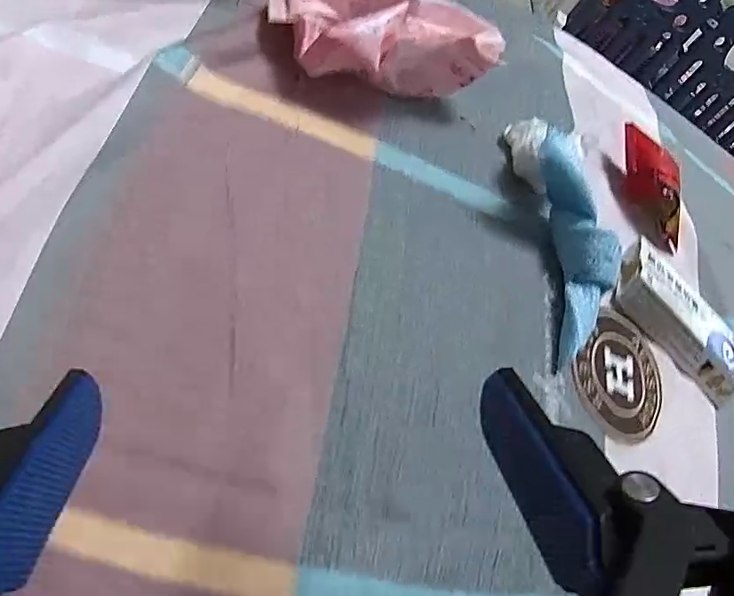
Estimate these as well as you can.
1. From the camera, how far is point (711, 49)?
Point (711, 49) sits about 51.5 inches away.
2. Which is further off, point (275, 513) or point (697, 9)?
Point (697, 9) is more distant.
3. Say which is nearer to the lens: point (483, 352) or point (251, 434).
Point (251, 434), I think.
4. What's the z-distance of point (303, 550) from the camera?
Somewhere near 7.0 inches.
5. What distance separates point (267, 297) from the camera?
Estimated at 8.4 inches.
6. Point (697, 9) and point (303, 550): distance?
~66.8 inches
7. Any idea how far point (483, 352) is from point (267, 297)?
Looks like 4.1 inches.
